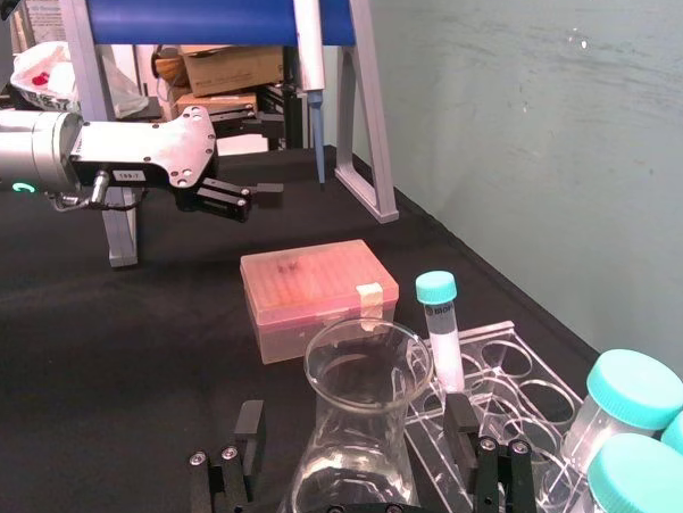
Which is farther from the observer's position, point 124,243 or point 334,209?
point 334,209

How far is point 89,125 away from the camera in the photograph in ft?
1.058

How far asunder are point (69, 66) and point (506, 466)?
52.55 inches

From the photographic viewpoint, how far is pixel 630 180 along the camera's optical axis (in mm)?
598

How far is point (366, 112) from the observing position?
52.1 centimetres

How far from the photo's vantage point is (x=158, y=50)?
1.968 metres

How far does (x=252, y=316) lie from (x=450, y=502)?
0.190m

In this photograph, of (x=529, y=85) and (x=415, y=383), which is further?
(x=529, y=85)

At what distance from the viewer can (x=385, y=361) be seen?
0.564 ft

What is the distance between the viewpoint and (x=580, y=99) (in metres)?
0.645

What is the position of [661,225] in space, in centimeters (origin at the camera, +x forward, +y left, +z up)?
(57.2, -41.0, 3.9)

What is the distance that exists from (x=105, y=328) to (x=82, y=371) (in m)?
0.049

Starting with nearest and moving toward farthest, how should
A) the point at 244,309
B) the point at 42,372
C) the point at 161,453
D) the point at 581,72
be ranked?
the point at 161,453, the point at 42,372, the point at 244,309, the point at 581,72

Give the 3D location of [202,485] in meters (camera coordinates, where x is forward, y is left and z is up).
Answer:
(0.121, 0.038, -0.063)

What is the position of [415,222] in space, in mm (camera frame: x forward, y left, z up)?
(565, -93, 43)

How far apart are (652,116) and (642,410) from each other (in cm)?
52.1

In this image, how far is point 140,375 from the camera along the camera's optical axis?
1.111 ft

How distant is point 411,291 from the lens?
0.442 m

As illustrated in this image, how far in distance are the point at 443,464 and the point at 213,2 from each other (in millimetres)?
444

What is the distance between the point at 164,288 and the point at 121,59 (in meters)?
2.299

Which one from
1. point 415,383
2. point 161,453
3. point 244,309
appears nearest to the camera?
point 415,383

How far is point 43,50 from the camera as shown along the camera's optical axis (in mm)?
1107
